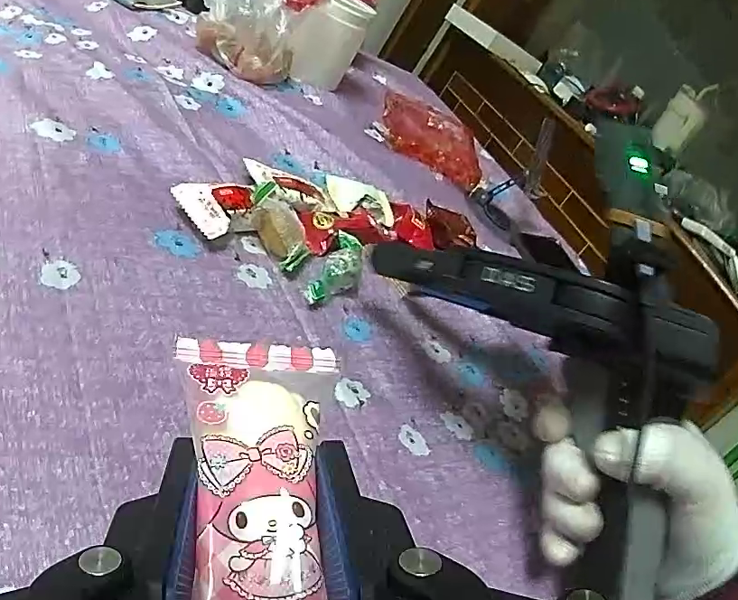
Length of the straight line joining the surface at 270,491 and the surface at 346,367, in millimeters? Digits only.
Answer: 175
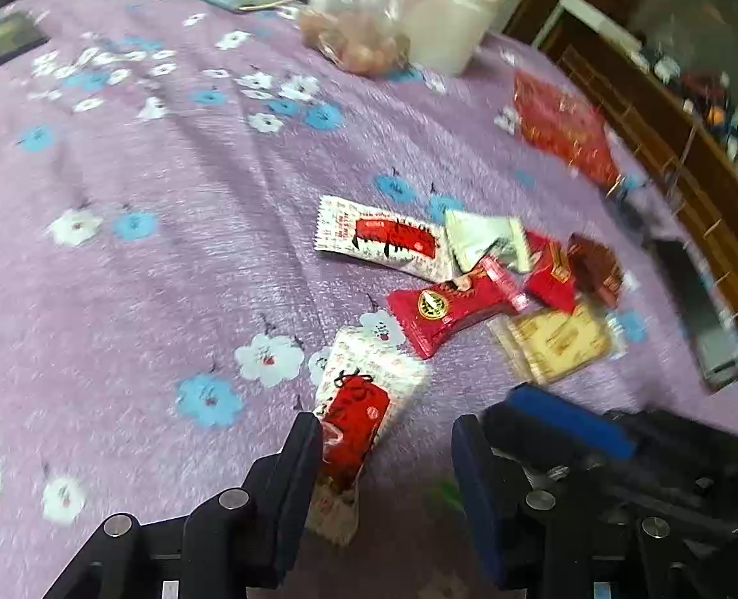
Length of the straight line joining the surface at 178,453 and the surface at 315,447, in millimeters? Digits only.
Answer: 59
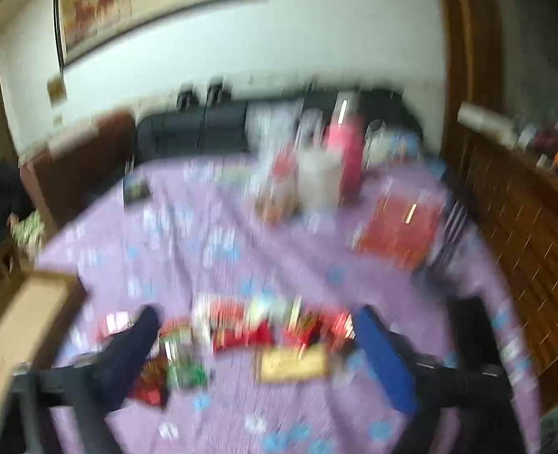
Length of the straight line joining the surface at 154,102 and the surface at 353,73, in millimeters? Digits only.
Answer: 1418
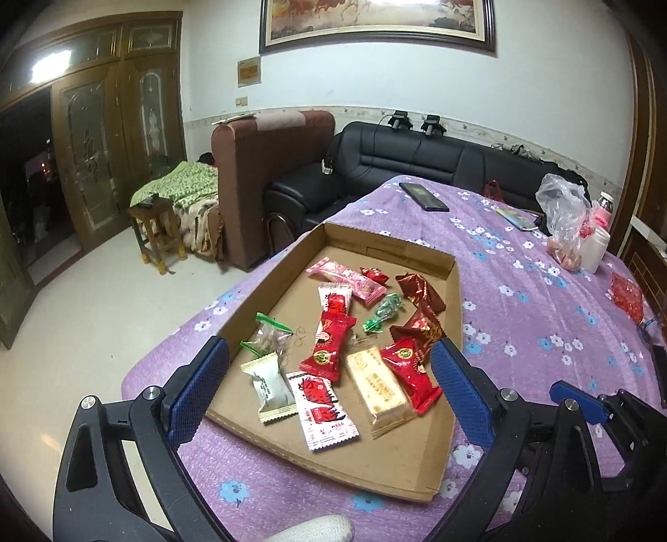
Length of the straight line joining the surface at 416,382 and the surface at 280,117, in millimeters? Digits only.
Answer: 1494
